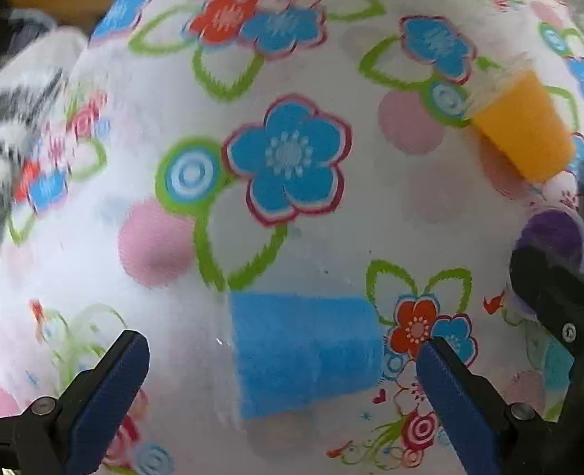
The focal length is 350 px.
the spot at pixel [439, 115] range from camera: 23.9 cm
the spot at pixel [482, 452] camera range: 6.3 cm
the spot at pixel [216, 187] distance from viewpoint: 22.5 cm
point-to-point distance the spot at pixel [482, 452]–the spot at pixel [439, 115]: 23.9 cm
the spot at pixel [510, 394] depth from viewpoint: 19.9 cm
